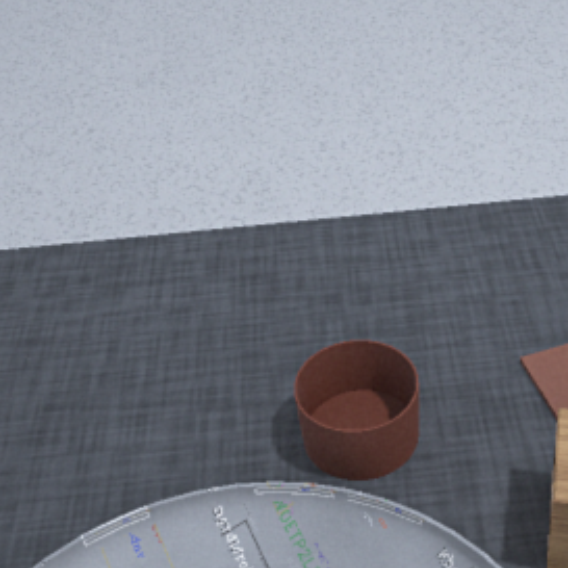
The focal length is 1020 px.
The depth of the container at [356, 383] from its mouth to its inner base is 3.6 cm.
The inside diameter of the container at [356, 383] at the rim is 6.0 cm.
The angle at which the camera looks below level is 41°.
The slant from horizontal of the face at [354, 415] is 0°.
